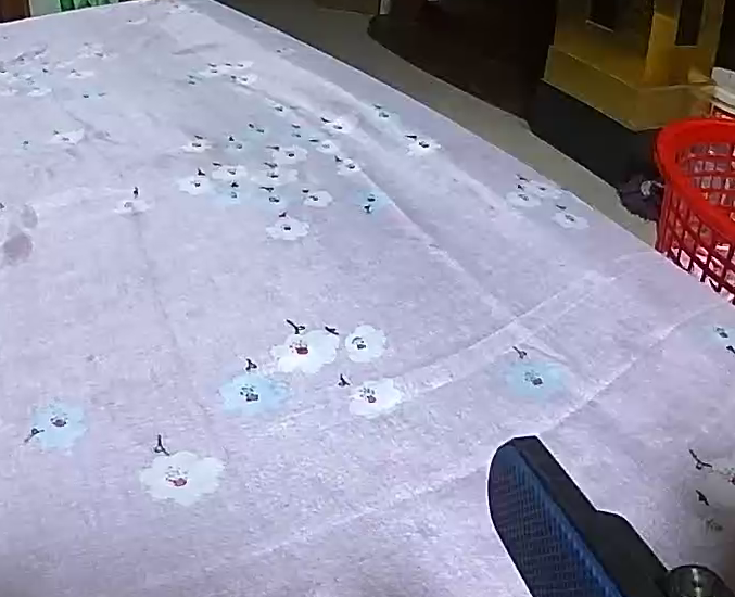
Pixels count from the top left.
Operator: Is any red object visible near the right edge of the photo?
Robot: Yes, a red object is visible near the right edge.
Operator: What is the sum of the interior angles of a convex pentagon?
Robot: The interior angles of a convex pentagon sum to 540 degrees.
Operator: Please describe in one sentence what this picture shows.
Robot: The picture shows a surface covered with a pale lavender cloth bearing white and light blue flowers, with a red perforated basket at the right and part of a dark gripper in the lower right corner.
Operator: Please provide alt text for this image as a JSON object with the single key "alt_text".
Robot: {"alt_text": "A pale cloth with a scattered flower pattern, beside a red plastic basket, with a dark gripper finger in the foreground."}
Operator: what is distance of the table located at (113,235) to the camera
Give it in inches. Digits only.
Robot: 12.4
